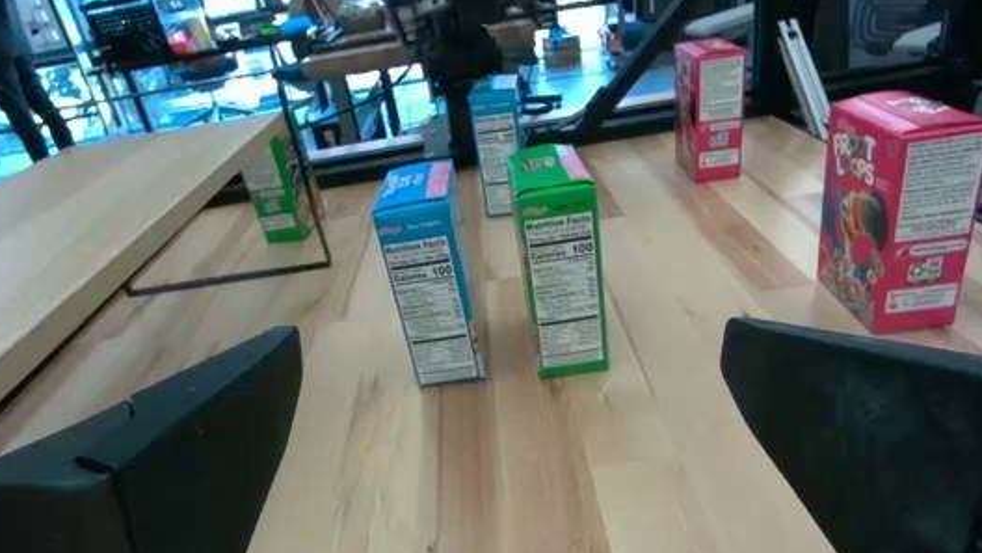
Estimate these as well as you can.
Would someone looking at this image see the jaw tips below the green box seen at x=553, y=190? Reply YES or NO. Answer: YES.
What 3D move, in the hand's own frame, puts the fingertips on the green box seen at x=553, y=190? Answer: 43 millimeters to the right, then 27 millimeters down, then 220 millimeters forward.
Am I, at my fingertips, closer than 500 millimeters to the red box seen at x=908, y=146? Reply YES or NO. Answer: YES.
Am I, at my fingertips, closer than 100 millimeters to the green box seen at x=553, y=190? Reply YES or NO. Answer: NO.
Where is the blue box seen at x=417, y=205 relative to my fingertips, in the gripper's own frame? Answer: 31 millimeters to the left, then 38 millimeters down, then 229 millimeters forward.
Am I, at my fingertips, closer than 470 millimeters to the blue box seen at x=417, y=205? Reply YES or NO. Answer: YES.
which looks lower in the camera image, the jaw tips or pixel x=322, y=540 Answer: Pixel x=322, y=540.
